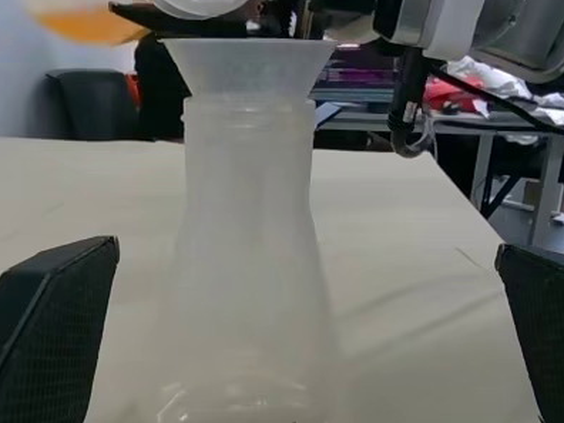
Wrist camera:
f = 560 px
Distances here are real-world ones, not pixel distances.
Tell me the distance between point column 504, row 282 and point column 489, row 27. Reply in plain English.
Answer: Close to 202 millimeters.
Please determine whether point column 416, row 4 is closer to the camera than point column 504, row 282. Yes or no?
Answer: no
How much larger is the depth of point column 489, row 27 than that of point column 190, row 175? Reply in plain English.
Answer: Point column 489, row 27 is farther by 92 millimeters.
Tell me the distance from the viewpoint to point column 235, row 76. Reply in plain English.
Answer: Approximately 159 millimeters.
